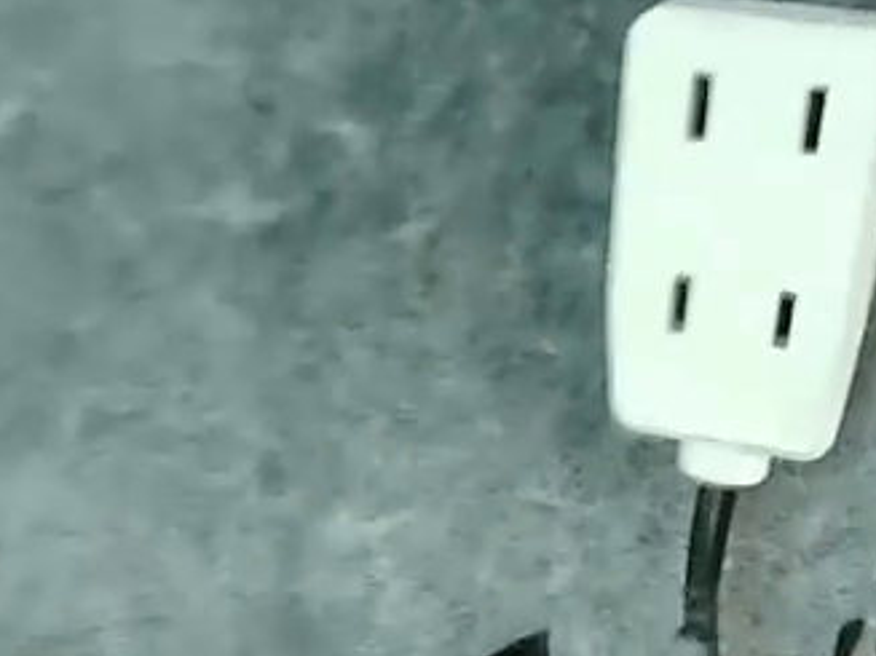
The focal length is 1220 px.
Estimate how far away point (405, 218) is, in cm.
14.9
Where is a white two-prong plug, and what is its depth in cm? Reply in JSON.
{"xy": [762, 113], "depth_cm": 12.8}
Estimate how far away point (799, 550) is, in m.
0.174
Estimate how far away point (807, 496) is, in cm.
16.9
